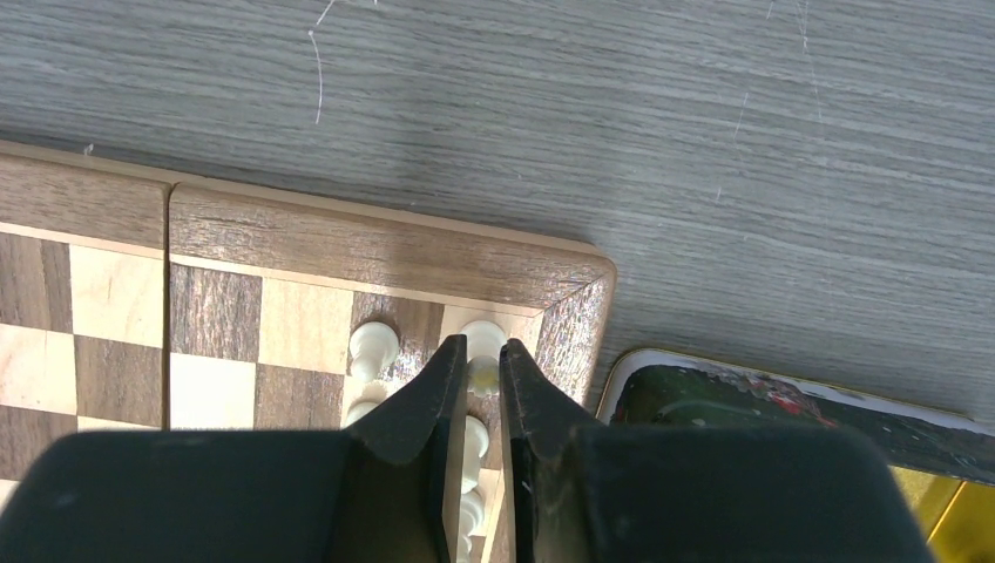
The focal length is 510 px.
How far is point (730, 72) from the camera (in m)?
0.17
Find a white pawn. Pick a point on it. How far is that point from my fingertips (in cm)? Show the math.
Where the fingertips would meet: at (481, 349), depth: about 14.9 cm
White pawn: at (374, 346), depth: about 16.5 cm
Forward = object depth - fingertip depth = 16.5 - 14.9 = 1.6 cm
Right of the fingertips: about -3.5 cm
Down from the fingertips: about 0.1 cm
Total distance = sqrt(forward^2 + right^2 + down^2) = sqrt(1.6^2 + (-3.5)^2 + 0.1^2) = 3.8 cm
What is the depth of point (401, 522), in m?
0.05
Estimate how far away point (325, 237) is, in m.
0.16
